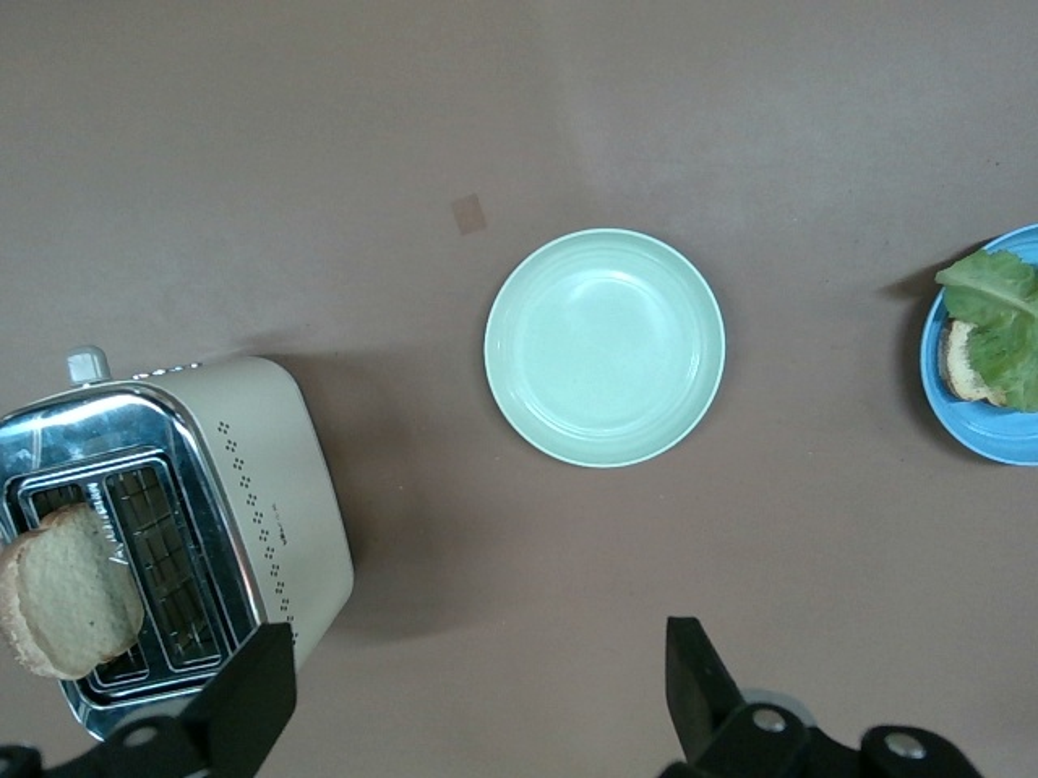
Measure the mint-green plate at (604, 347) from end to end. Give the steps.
Actual span ≈ 19.9 cm
Edge pixels: (485, 347), (724, 347)
Span in pixels = 724 − 485 = 239 px
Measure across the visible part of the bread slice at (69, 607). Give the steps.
Actual span ≈ 9.6 cm
Edge pixels: (29, 532), (99, 664)
Span in pixels = √((99 − 29)² + (664 − 532)²) = 149 px
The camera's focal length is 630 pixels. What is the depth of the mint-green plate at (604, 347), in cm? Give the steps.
Distance = focal length × actual span / span in pixels = 630 × 19.9 / 239 = 52.5 cm
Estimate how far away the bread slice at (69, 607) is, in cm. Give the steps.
Distance = focal length × actual span / span in pixels = 630 × 9.6 / 149 = 40.6 cm
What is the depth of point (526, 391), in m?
0.543
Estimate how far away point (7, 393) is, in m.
0.580
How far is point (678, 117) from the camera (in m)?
0.512
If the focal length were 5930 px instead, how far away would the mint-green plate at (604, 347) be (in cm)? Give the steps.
Distance = focal length × actual span / span in pixels = 5930 × 19.9 / 239 = 493.8 cm
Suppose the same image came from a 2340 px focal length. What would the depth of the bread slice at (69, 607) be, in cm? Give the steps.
Distance = focal length × actual span / span in pixels = 2340 × 9.6 / 149 = 150.8 cm
